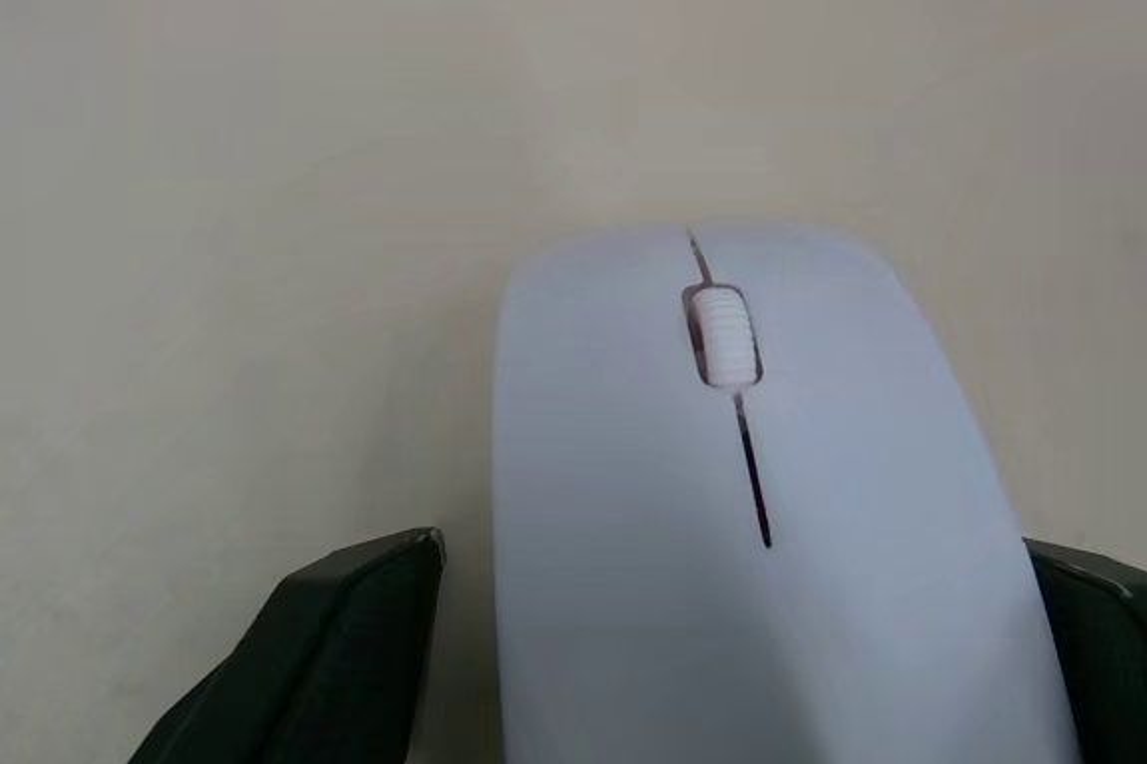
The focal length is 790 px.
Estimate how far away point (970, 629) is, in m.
0.077
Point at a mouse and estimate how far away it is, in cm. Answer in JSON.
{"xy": [786, 723], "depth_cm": 7.1}
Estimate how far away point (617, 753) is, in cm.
7.2
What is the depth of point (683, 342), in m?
0.095
